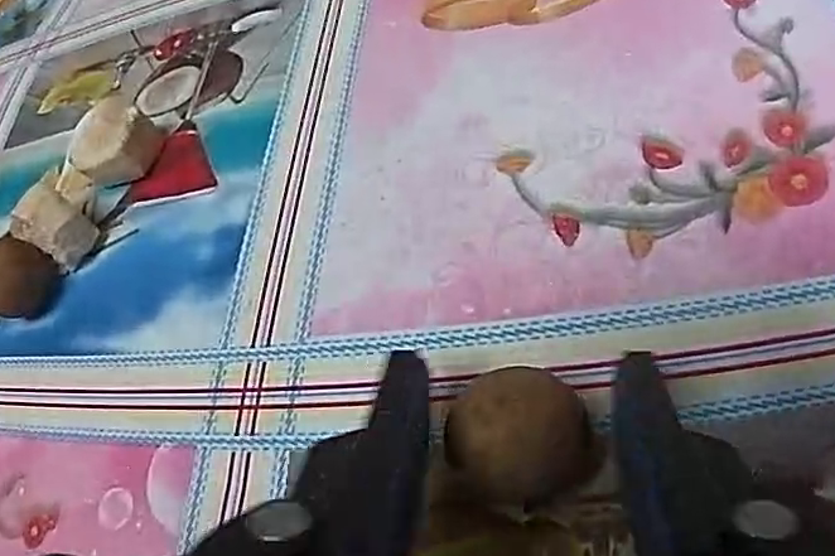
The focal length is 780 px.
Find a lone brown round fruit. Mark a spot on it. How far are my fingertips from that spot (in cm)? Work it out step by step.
Where the fingertips would meet: at (527, 386), depth ≈ 12.9 cm
Lone brown round fruit: at (519, 436), depth ≈ 11.1 cm
Forward = object depth − fingertip depth = 11.1 − 12.9 = -1.8 cm
Right of the fingertips ≈ -0.1 cm
Down from the fingertips ≈ 0.3 cm
Straight-line distance = √(forward² + right² + down²) = √((-1.8)² + (-0.1)² + 0.3²) = 1.8 cm
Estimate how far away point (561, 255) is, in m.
0.150
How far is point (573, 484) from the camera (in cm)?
11.6
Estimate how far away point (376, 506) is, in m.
0.082
